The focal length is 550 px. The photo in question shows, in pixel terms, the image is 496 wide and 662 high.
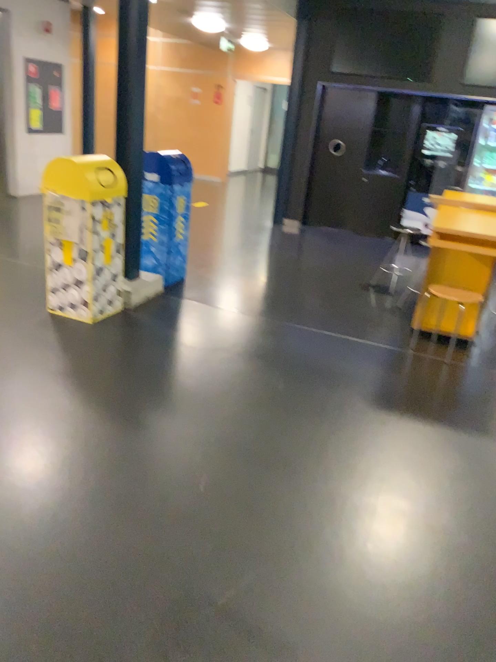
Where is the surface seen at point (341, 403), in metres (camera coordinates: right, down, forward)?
(0.52, 0.44, 3.07)

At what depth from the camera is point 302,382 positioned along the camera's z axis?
3.25 meters

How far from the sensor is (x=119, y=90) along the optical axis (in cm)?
384

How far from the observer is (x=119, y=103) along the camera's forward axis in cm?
386

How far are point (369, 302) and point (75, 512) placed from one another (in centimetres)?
335

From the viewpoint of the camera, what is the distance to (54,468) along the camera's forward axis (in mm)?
2268

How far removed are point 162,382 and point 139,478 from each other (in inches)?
33.6

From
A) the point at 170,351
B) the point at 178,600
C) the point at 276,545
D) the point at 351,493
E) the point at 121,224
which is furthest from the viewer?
the point at 121,224

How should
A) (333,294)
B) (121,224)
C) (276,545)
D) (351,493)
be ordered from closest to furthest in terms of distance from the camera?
(276,545)
(351,493)
(121,224)
(333,294)

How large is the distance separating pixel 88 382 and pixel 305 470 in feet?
4.22

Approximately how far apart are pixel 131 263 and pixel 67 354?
1087 mm

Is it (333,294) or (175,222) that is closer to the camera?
(175,222)

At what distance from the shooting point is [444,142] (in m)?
4.60

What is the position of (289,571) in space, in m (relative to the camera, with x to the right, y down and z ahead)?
(0.15, 0.85, 1.89)

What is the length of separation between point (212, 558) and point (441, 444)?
1.42m

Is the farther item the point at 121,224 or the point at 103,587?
the point at 121,224

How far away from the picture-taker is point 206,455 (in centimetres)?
247

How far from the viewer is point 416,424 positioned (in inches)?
116

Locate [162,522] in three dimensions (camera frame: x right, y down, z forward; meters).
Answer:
(-0.31, 0.74, 2.04)

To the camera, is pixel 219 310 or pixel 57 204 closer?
pixel 57 204

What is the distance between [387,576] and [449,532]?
0.41m

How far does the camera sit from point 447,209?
3539 millimetres

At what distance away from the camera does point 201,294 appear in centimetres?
452
